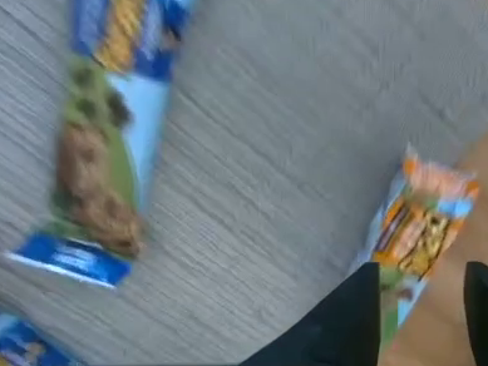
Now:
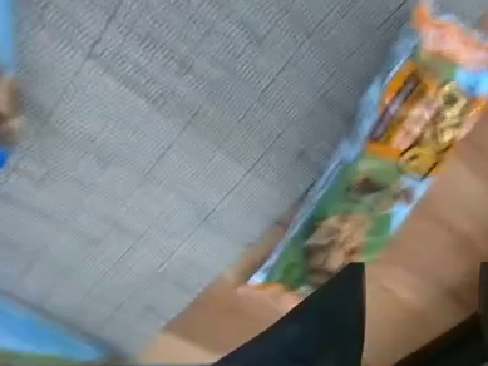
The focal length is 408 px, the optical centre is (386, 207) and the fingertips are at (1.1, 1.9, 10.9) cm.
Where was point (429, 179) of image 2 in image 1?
[424, 281]
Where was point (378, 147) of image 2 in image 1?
[383, 257]
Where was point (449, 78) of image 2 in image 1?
[431, 206]
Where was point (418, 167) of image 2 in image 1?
[415, 271]
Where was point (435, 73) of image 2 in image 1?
[420, 203]
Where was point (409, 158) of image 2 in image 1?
[406, 264]
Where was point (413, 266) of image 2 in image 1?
[423, 357]
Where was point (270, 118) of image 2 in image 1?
[305, 236]
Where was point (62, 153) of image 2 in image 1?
[165, 265]
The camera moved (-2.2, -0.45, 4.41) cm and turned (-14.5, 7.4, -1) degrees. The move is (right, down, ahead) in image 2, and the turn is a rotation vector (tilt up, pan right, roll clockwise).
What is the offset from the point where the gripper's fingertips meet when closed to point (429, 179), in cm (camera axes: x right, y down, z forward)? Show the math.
In image 1: (424, 281)
Lens distortion: small
Corrected for the turn = (424, 281) rotated by (14.5, -7.4, 1) degrees = (370, 177)
Shift in x = 370 - 429 = -59 px
Pixels from centre = 370 - 386 = -16 px
Depth = (focal length × move right - pixels from centre × move ahead) / shift = (408 × (-2.2) - (-16) × 4.41) / (-59) = (-897.6 - (-70.56)) / (-59) = -827.04 / (-59) = 14.0 cm
Right of the camera = (x - centre x) × depth / focal length = (429 - 386) × 14.0 / 408 = 1.5 cm
Down from the camera = (y - centre y) × depth / focal length = (179 - 207) × 14.0 / 408 = -1.0 cm
From the fingertips = (right, down, depth) - fingertips = (1.5, -1.0, 14.0) - (1.1, 1.9, 10.9) = (0.4, -2.9, 3.1) cm
Is that point where the fingertips would close? no
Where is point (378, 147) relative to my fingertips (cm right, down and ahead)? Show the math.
In image 1: (383, 257)
Lens distortion: small
Corrected for the turn = (383, 257) rotated by (14.5, -7.4, 1) degrees = (330, 153)
Shift in x = 330 - 378 = -48 px
Pixels from centre = 330 - 386 = -56 px
Depth = (focal length × move right - pixels from centre × move ahead) / shift = (408 × (-2.2) - (-56) × 4.41) / (-48) = (-897.6 - (-246.96)) / (-48) = -650.64 / (-48) = 13.6 cm
Right of the camera = (x - centre x) × depth / focal length = (378 - 386) × 13.6 / 408 = -0.3 cm
Down from the camera = (y - centre y) × depth / focal length = (147 - 207) × 13.6 / 408 = -2.0 cm
From the fingertips = (right, down, depth) - fingertips = (-0.3, -2.0, 13.6) - (1.1, 1.9, 10.9) = (-1.4, -3.9, 2.7) cm
Is that point where the fingertips would close? no
